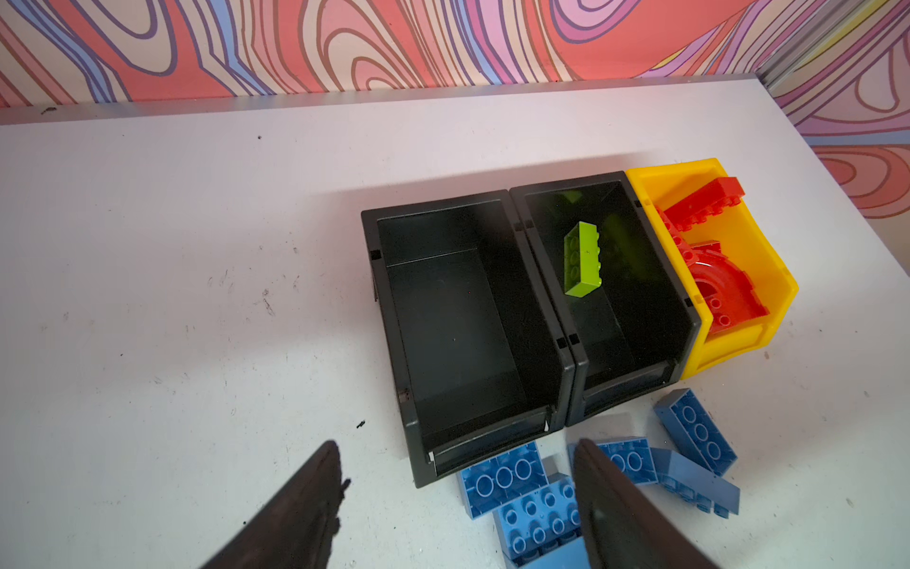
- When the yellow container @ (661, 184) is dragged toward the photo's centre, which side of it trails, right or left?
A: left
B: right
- B
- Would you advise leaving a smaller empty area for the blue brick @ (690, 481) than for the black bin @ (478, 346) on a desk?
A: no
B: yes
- B
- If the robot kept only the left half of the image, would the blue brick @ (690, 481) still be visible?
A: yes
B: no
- B
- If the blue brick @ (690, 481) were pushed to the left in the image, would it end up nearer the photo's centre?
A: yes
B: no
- A
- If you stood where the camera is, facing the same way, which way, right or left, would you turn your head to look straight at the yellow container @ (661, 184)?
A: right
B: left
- A
